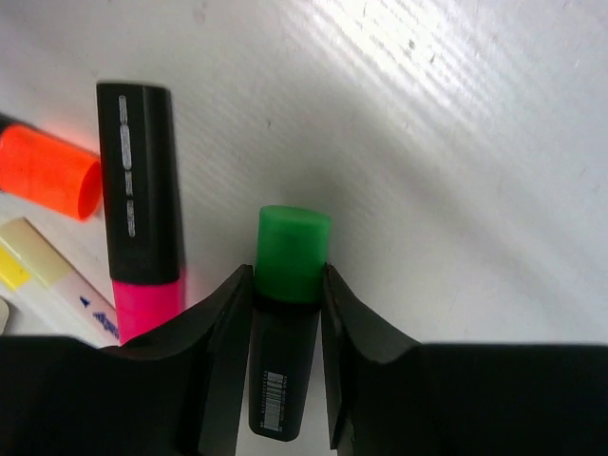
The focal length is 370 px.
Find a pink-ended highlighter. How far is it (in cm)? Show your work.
Pixel: (142, 209)
Edge pixels: (105, 213), (180, 207)
Apparent span = sqrt((180 - 105)^2 + (213 - 207)^2) = 75 px
Actual span ≈ 2.6 cm
Depth = focal length * actual span / apparent span = 370 * 2.6 / 75 = 12.8 cm
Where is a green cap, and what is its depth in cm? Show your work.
Pixel: (290, 285)
Edge pixels: (287, 302), (296, 207)
Apparent span = sqrt((296 - 287)^2 + (302 - 207)^2) = 95 px
Actual span ≈ 3.4 cm
Depth = focal length * actual span / apparent span = 370 * 3.4 / 95 = 13.2 cm
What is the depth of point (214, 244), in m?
0.150
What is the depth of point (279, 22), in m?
0.121
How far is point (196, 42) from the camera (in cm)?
12.5
